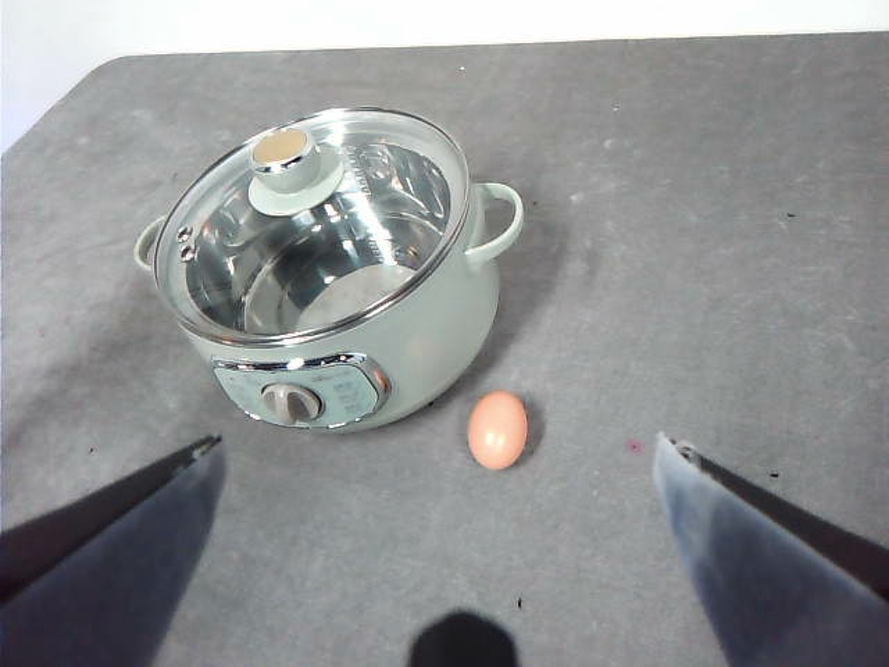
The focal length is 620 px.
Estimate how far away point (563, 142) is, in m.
0.65
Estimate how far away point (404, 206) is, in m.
0.53
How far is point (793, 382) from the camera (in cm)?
44.5
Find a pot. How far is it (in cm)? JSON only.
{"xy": [346, 334], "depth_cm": 39.1}
